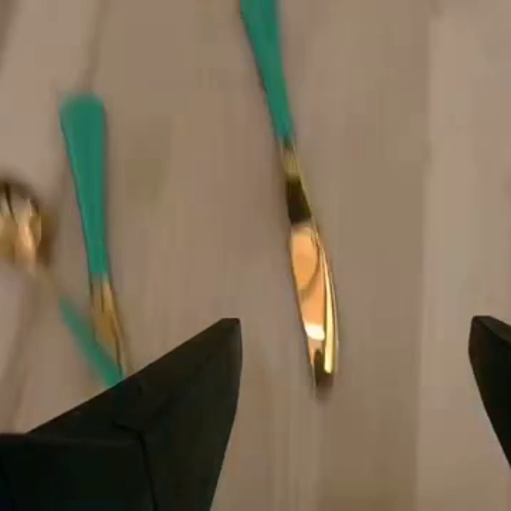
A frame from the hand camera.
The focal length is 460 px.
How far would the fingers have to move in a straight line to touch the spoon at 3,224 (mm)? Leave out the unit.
194
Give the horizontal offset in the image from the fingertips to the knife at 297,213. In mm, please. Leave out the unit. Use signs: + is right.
-18
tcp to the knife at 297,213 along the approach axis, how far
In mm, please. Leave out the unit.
139
